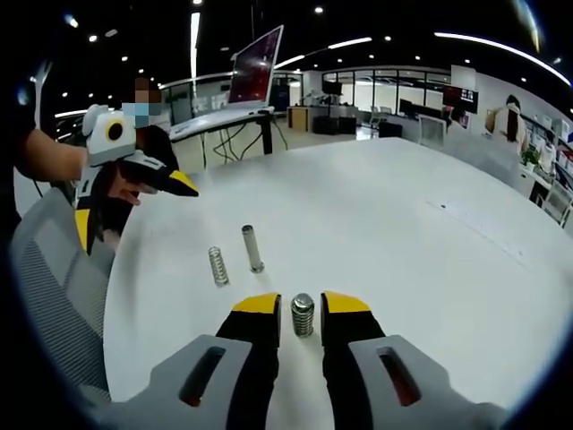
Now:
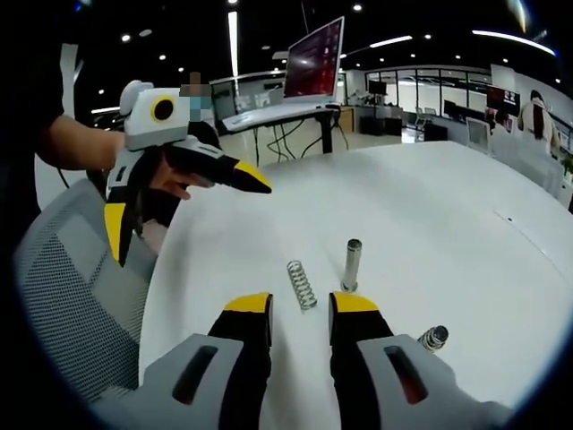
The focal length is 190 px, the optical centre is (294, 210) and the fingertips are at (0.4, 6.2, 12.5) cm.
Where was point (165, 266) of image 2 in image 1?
[121, 263]
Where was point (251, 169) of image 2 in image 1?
[182, 177]
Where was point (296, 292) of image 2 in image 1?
[214, 273]
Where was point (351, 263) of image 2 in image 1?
[249, 245]
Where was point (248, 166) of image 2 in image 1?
[180, 174]
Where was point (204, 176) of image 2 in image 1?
[149, 184]
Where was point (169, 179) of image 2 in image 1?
[123, 188]
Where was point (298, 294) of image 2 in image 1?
[215, 274]
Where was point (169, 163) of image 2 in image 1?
[122, 175]
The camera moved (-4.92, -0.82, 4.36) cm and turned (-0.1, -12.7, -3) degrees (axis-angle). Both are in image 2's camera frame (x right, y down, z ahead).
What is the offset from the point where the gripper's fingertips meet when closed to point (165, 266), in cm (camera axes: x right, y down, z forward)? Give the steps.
Same point in image 1: (121, 263)
Lens distortion: too large to triangulate
Depth by eye: about 20.8 cm
Right of the camera: about -17.6 cm
Down from the camera: about 7.6 cm
Offset = (right, down, depth) - fingertips = (-17.6, 7.6, 20.8) - (0.4, 6.2, 12.5) = (-18.0, 1.4, 8.3) cm
Between the fingers? no
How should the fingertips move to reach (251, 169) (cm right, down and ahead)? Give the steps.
Same point in image 1: (182, 177)
Lens distortion: too large to triangulate
Depth by eye: about 19.5 cm
Right of the camera: about -4.6 cm
Down from the camera: about -4.4 cm
Offset = (right, down, depth) - fingertips = (-4.6, -4.4, 19.5) - (0.4, 6.2, 12.5) = (-5.0, -10.6, 7.0) cm
Between the fingers? no
